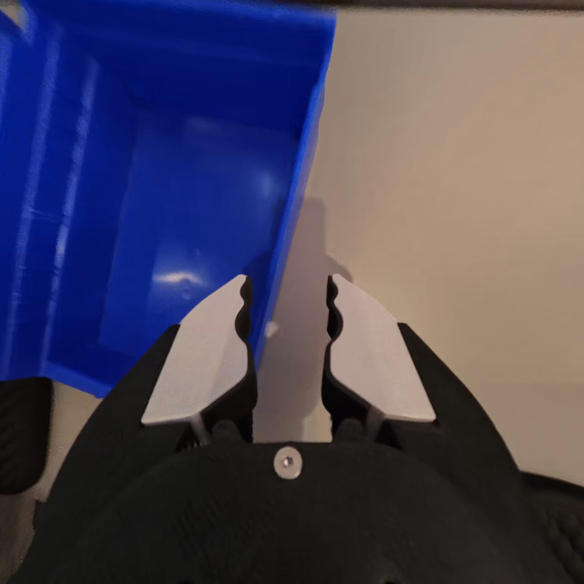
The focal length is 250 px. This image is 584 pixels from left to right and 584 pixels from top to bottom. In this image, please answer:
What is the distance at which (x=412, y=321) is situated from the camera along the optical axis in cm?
22.7

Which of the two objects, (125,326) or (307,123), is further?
(125,326)

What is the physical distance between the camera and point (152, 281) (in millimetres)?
262

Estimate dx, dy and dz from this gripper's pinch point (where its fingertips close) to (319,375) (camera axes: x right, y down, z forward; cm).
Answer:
(2.9, 8.9, 9.8)

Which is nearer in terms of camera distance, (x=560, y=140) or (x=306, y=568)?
(x=306, y=568)

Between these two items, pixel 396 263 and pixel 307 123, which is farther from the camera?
pixel 396 263

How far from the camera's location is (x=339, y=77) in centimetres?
22.4

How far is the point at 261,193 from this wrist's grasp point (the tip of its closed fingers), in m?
0.133

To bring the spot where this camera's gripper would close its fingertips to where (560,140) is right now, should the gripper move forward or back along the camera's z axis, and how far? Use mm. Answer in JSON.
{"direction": "forward", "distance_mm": 56}

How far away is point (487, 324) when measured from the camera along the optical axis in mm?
218

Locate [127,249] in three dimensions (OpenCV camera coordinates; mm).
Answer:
(-177, -46, 264)

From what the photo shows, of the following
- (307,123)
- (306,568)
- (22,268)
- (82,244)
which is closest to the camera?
(306,568)

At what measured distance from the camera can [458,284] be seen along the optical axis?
219 mm

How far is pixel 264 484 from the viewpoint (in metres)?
0.047

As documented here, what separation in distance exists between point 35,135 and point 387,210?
0.934 ft

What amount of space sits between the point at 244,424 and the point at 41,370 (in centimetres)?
19.5

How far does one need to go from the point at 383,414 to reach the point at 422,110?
26.0cm

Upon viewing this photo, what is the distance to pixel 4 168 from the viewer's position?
0.172m

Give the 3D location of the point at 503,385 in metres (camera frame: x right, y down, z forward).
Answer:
(0.189, 0.083, 0.219)

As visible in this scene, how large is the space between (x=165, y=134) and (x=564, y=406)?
17.72 inches

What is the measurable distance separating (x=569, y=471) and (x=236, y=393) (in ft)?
1.066

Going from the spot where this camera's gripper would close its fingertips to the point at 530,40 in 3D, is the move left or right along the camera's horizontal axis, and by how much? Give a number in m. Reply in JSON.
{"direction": "right", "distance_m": 0.196}

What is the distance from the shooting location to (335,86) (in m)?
0.225

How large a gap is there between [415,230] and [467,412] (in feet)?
0.631

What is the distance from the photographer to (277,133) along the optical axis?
0.764 feet

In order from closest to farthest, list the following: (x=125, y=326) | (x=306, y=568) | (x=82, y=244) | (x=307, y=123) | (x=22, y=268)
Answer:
(x=306, y=568), (x=307, y=123), (x=22, y=268), (x=82, y=244), (x=125, y=326)

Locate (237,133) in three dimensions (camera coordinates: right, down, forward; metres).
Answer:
(-0.054, -0.155, 0.239)
